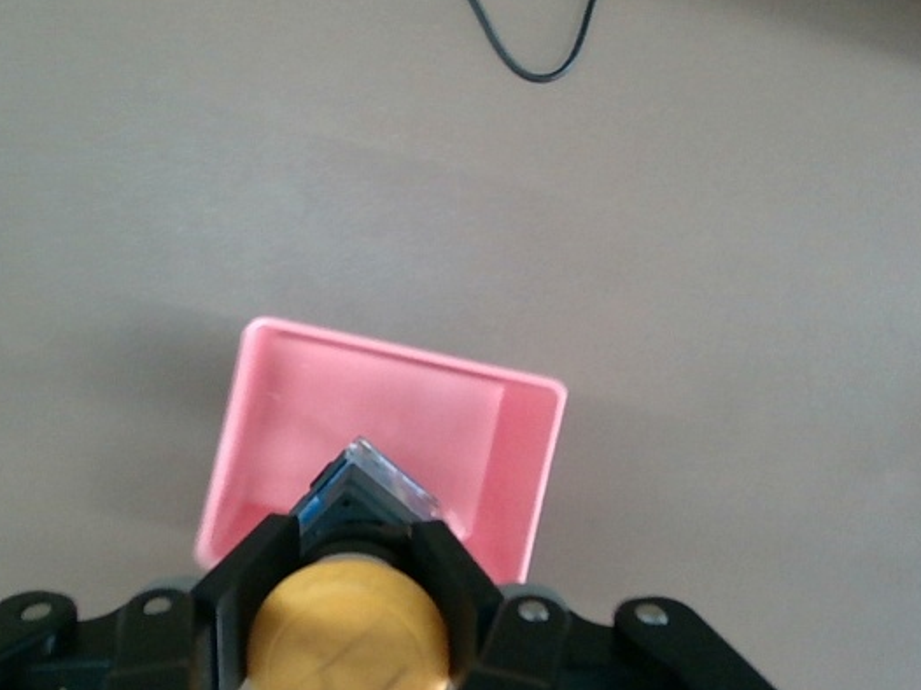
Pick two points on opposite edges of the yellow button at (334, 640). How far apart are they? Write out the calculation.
Actual size: about 3.7 cm
Endpoints: (249, 640), (447, 640)
Size in the image = 447 - 249 = 198 px
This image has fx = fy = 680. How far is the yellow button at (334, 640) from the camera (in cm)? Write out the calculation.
Depth = focal length * actual size / size in the image = 680 * 3.7 / 198 = 12.7 cm
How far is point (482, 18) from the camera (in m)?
0.37
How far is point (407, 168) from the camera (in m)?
0.36
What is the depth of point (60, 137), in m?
0.34
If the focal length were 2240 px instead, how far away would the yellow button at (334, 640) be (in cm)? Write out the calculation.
Depth = focal length * actual size / size in the image = 2240 * 3.7 / 198 = 41.9 cm
